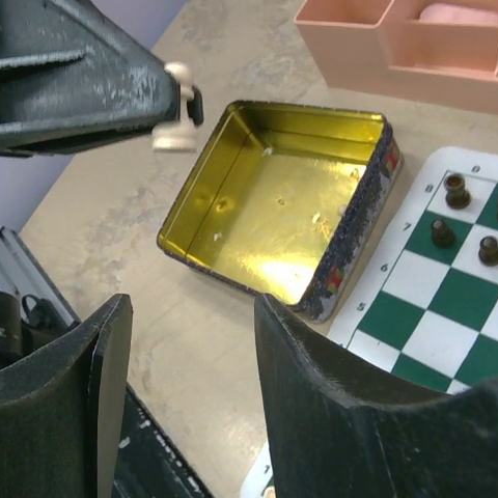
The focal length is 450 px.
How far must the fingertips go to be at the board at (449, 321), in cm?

That's about 24.8 cm.

